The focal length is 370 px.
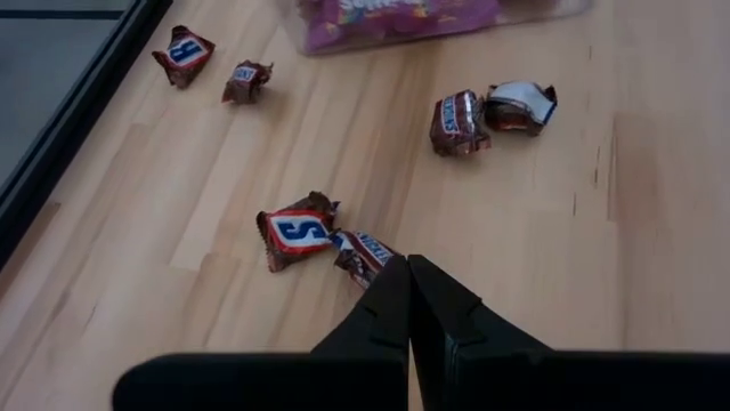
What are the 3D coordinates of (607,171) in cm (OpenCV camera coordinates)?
(13.4, -2.1, 20.5)

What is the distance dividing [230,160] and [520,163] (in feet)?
0.631

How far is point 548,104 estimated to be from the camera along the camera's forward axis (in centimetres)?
21.3

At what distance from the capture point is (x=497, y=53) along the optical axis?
0.256 meters

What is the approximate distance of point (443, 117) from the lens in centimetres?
21.6

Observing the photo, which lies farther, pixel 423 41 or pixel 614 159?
pixel 423 41

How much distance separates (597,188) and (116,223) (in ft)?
1.011

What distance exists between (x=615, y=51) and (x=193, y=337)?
1.035ft

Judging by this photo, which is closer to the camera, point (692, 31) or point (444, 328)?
point (444, 328)

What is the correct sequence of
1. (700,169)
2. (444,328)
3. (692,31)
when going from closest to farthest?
(444,328) → (700,169) → (692,31)

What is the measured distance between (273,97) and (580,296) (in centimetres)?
23.9

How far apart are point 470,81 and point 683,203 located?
0.140 meters

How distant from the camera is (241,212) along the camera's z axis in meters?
0.240

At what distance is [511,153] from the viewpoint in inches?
8.70

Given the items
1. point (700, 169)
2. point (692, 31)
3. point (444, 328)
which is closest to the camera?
point (444, 328)

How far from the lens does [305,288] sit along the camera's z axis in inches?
8.28

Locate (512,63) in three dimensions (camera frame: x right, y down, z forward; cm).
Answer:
(9.9, -9.9, 24.9)

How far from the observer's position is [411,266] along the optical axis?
0.096m

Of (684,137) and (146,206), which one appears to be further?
(146,206)

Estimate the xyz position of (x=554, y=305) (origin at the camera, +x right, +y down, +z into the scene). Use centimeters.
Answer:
(9.2, 4.8, 18.1)

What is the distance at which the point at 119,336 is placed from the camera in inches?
8.65

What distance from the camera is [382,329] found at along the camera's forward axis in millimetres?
64

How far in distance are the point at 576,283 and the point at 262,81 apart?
0.237 meters
